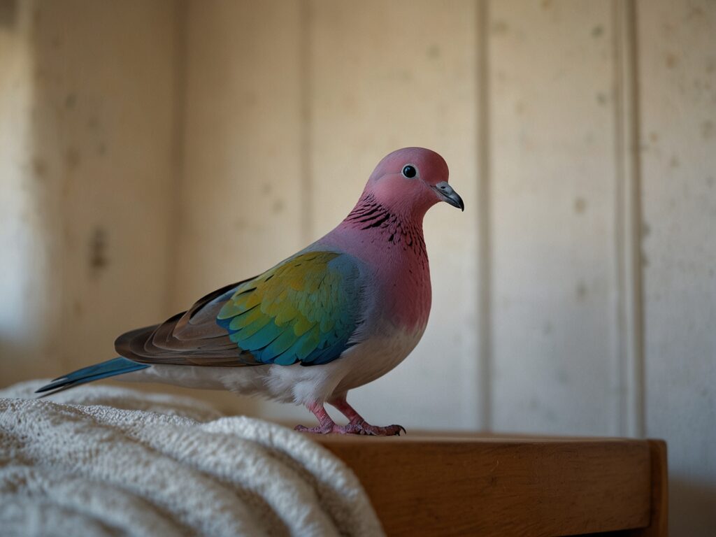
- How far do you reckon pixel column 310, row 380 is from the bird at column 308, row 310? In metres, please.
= 0.040
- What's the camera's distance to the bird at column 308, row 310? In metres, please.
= 0.643
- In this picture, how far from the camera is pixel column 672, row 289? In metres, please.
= 0.878
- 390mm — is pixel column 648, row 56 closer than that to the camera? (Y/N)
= N
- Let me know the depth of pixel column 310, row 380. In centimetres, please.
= 64.2
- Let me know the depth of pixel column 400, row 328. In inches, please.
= 25.3
